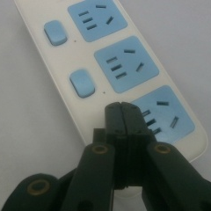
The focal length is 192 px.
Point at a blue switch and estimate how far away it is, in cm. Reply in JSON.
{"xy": [81, 83], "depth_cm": 11.9}
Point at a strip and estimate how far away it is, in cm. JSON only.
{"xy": [68, 56], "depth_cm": 12.6}
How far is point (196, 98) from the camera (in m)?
0.156
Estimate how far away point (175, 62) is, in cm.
16.3
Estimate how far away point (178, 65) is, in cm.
16.3
